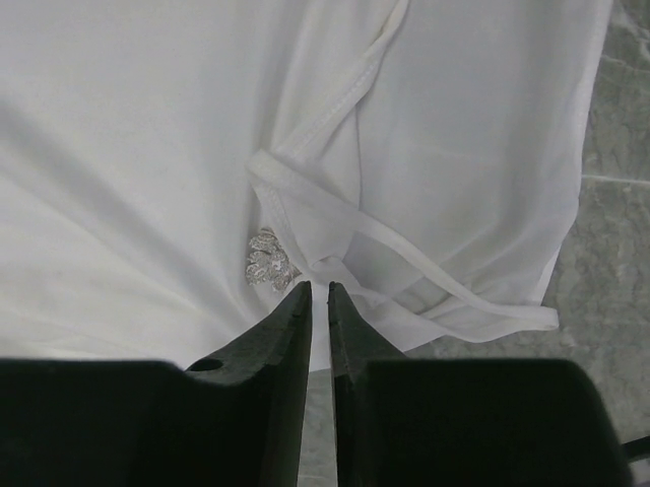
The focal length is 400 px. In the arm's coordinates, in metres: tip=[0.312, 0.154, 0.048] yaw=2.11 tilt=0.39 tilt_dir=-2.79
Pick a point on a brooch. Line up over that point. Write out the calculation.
Brooch: at (268, 261)
Going straight down, the gripper lands at: (316, 254)
Offset right in the picture ≈ -0.022 m
Offset up in the picture ≈ -0.009 m
Picture right, in the arm's axes = (cos(yaw), sin(yaw)) = (cos(2.11), sin(2.11)) = (-0.513, 0.858)
Picture up, in the arm's axes = (-sin(yaw), cos(yaw)) = (-0.858, -0.513)
Move = offset right × picture right + offset up × picture up = -0.022 × (-0.513, 0.858) + (-0.009) × (-0.858, -0.513) = (0.019, -0.014) m
Target = tip + move = (0.312, 0.154) + (0.019, -0.014) = (0.331, 0.140) m
Distance to move = √(0.019² + (-0.014)²) = 0.024 m
Lined up already (within 0.02 m)? 0.024 ≥ 0.02, so no
